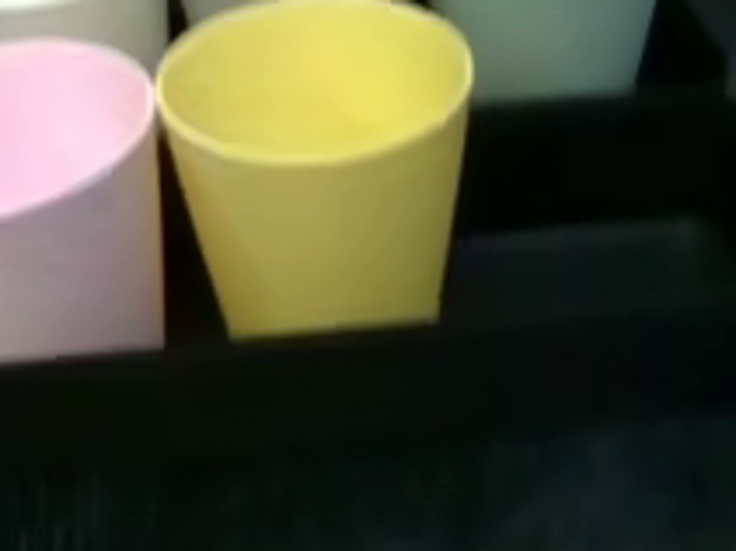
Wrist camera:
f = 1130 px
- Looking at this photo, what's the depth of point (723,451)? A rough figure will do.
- 28 cm.
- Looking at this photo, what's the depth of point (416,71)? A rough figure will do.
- 27 cm.
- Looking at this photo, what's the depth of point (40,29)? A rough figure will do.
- 29 cm.
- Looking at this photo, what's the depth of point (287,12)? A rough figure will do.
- 27 cm.
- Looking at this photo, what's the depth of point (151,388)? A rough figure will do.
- 26 cm.
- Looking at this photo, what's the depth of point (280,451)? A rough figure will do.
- 28 cm.
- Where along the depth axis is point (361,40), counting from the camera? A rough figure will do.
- 28 cm.
